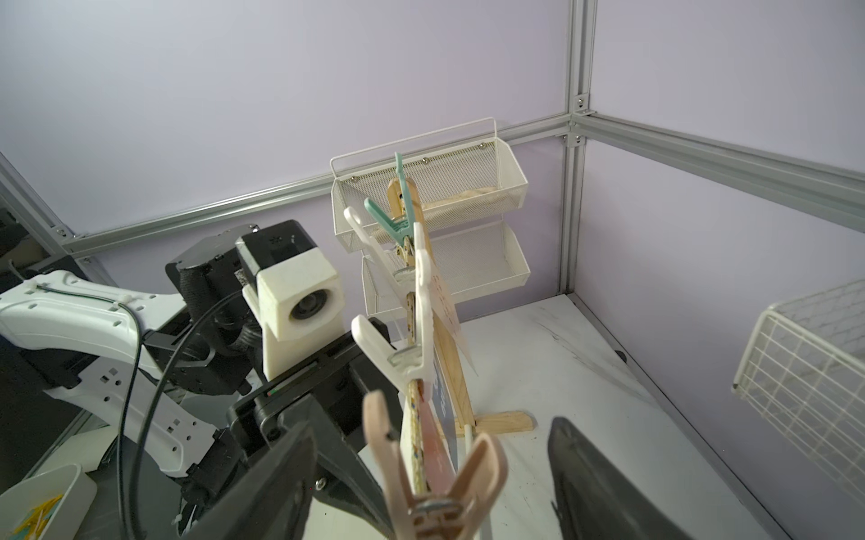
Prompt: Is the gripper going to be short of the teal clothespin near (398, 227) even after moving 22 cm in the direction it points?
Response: No.

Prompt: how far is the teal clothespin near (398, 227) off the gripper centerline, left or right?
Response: Around 2.4 cm left.

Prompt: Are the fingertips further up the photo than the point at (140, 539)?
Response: Yes.

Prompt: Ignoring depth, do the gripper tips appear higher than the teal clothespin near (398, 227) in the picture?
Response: No.

